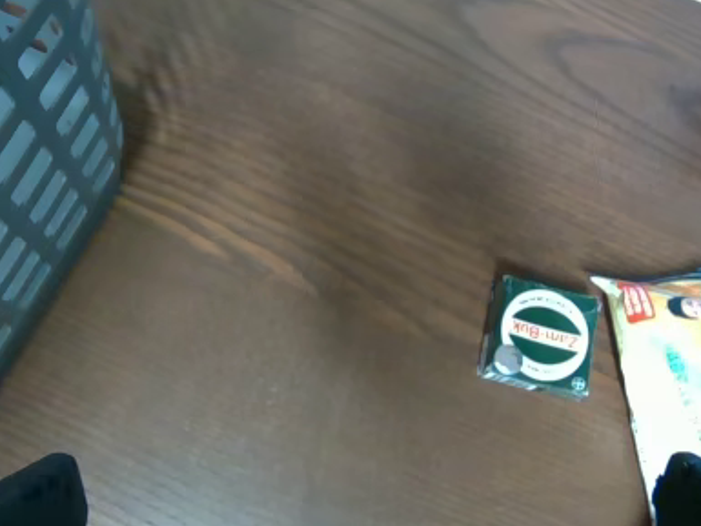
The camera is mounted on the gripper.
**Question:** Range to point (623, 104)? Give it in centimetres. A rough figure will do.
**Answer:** ~44 cm.

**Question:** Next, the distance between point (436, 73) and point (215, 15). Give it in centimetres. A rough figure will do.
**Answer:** ~17 cm.

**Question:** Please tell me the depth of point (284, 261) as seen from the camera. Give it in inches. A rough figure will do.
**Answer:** ~15 in.

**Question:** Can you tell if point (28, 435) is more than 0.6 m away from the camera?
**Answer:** No.

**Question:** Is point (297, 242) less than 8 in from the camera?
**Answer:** No.

